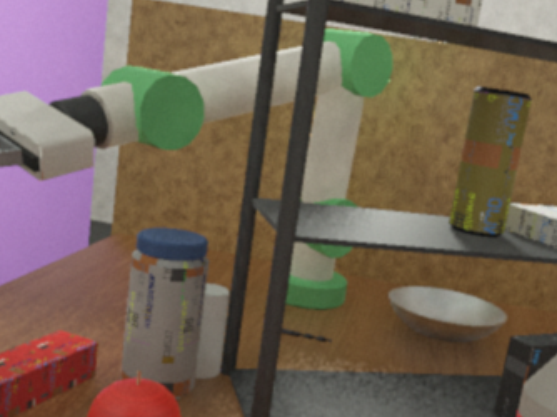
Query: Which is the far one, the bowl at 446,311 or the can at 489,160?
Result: bowl
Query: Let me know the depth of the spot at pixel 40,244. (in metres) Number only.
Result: 2.21
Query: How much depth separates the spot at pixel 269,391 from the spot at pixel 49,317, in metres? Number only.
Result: 0.25
